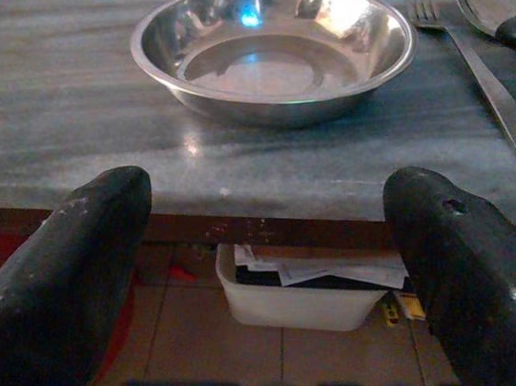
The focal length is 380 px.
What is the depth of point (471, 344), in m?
0.07
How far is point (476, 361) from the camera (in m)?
0.06
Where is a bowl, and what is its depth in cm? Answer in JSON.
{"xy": [262, 54], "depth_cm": 23.0}
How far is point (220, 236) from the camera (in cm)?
16.7
